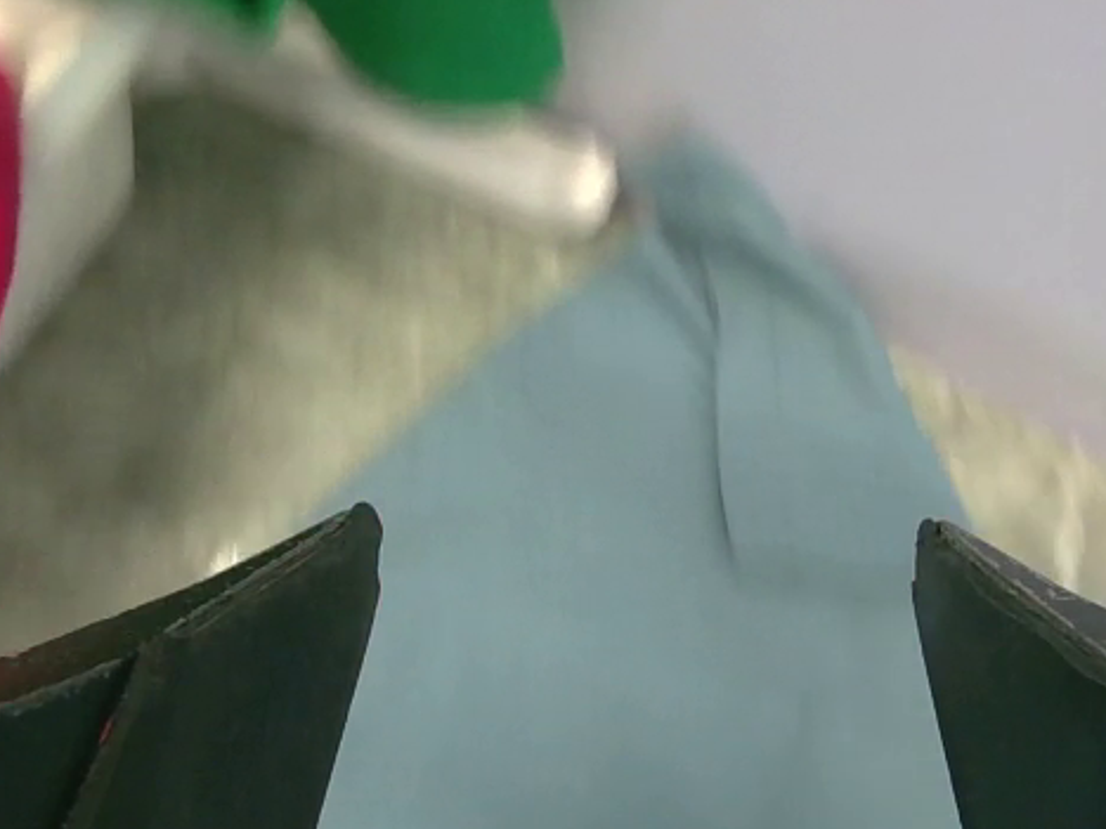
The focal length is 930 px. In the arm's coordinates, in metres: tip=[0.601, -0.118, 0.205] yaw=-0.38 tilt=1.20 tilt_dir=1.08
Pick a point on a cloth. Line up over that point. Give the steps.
Cloth: at (641, 756)
Spot straight below the gripper: (526, 631)
Gap right in the picture ~ 0.041 m
Gap up in the picture ~ -0.041 m
Picture right, in the arm's axes = (cos(yaw), sin(yaw)) = (cos(-0.38), sin(-0.38)) = (0.929, -0.371)
Picture up, in the arm's axes = (-sin(yaw), cos(yaw)) = (0.371, 0.929)
Move = gap right * picture right + gap up * picture up = 0.041 * (0.929, -0.371) + (-0.041) * (0.371, 0.929) = (0.023, -0.053) m
New position = tip + move = (0.601, -0.118) + (0.023, -0.053) = (0.624, -0.171) m
Length of the move = sqrt(0.023**2 + (-0.053)**2) = 0.058 m
Lined up already (within 0.02 m)? 0.058 >= 0.02, so no
